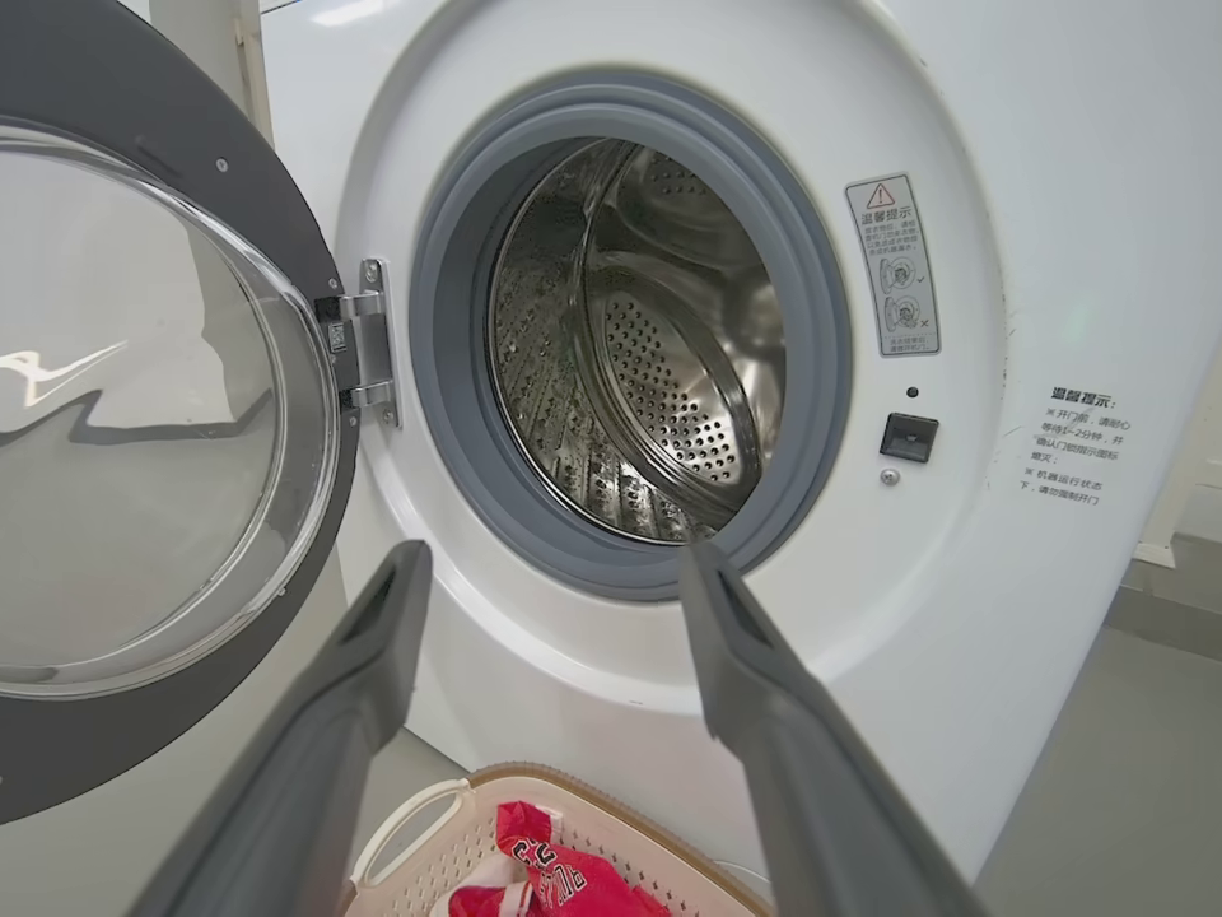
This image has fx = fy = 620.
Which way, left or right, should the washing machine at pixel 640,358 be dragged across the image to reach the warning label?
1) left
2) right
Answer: 2
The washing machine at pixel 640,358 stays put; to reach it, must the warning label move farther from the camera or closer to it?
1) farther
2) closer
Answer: 1
